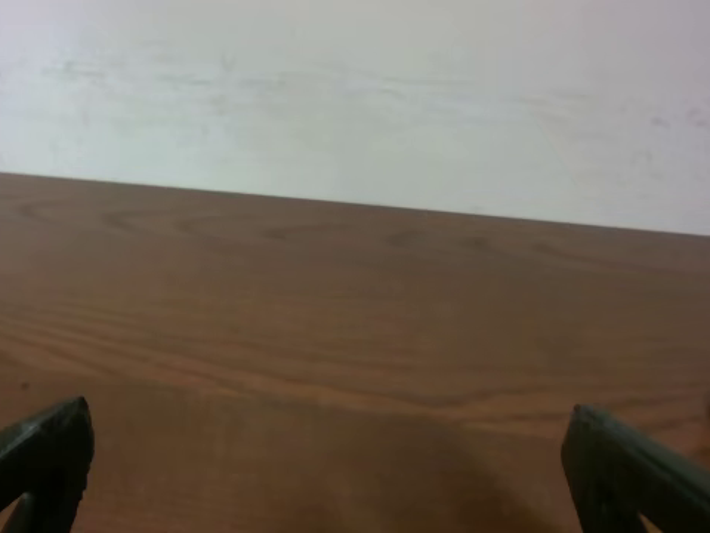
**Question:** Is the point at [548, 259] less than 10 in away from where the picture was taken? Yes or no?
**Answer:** No

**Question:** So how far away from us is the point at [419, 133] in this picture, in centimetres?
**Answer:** I'd estimate 57.1 cm.

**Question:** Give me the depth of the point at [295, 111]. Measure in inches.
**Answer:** Roughly 22.4 in.

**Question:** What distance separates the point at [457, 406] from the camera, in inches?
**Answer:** Roughly 13.1 in.

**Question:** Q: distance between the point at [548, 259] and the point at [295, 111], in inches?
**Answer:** Approximately 13.1 in.

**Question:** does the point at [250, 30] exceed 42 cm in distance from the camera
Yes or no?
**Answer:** Yes

